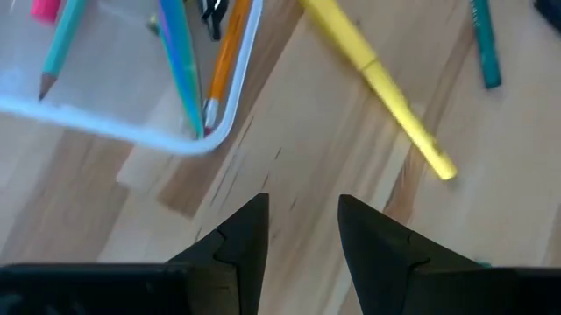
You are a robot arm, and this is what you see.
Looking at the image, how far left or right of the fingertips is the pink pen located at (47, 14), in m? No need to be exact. Estimate: 0.13 metres to the left.
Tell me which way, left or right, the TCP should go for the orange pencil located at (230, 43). I'd say left.
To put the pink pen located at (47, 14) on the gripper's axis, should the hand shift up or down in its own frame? To aim directly at the pink pen located at (47, 14), the end effector must shift, in its own frame, up.
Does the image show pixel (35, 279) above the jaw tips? No.
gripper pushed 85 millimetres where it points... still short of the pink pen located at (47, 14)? No.
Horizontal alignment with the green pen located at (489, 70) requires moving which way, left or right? Right, that's it.
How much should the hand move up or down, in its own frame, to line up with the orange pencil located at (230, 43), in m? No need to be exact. It's 0.06 metres up.
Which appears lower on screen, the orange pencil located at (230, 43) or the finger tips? The finger tips are lower in the image.
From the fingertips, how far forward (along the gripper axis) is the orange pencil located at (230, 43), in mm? 66 millimetres.
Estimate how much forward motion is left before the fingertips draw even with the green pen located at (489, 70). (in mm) 74 millimetres from the fingertips.
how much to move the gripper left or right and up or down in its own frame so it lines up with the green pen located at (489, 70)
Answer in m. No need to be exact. The gripper should go 0.11 metres to the right and 0.05 metres up.
